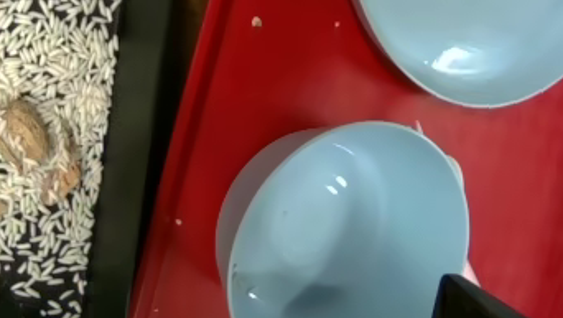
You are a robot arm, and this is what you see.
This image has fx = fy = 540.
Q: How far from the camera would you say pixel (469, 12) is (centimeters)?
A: Approx. 28.5 centimeters.
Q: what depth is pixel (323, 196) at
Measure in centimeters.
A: Approx. 26.8 centimeters.
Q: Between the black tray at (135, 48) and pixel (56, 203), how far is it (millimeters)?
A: Approx. 73 millimeters.
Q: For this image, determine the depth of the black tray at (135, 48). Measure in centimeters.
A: Approx. 19.8 centimeters.
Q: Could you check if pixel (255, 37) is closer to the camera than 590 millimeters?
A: Yes.
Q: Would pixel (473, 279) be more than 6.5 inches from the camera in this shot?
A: Yes.
